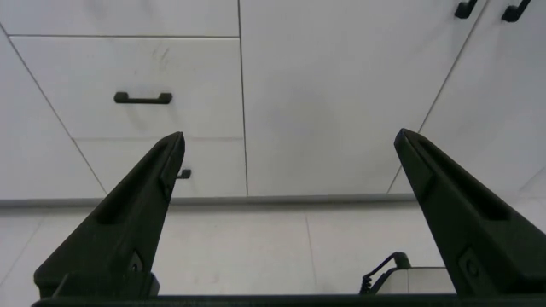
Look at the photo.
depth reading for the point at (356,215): 860 mm
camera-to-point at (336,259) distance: 764 mm
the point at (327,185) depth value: 745 mm
